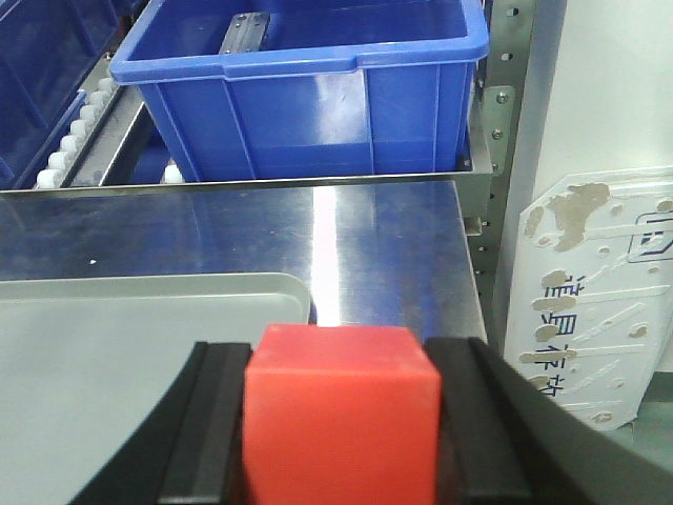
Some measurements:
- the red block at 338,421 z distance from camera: 9 centimeters
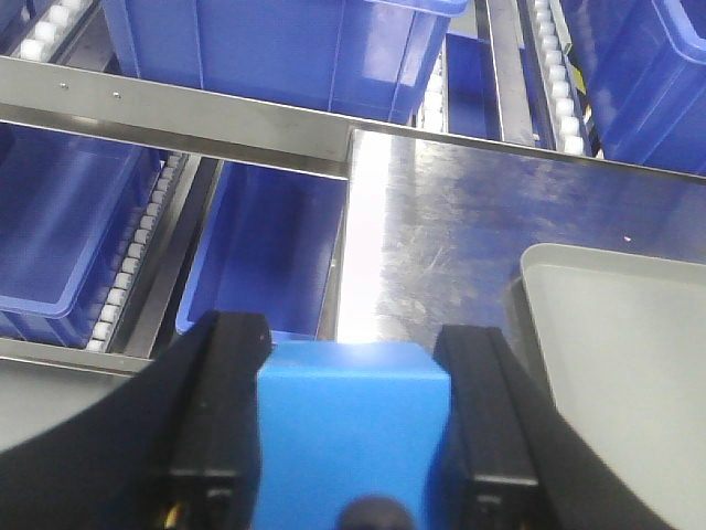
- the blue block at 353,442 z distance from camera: 9 centimeters
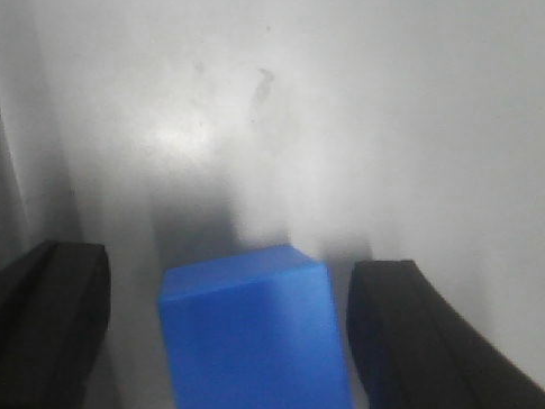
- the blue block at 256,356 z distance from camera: 11 centimeters
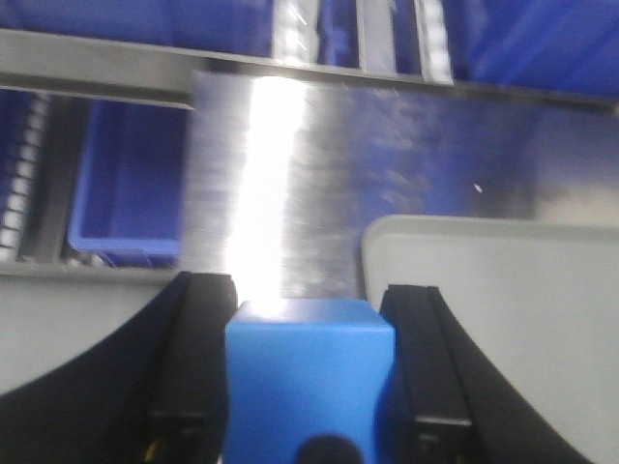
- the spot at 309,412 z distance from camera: 9 centimeters
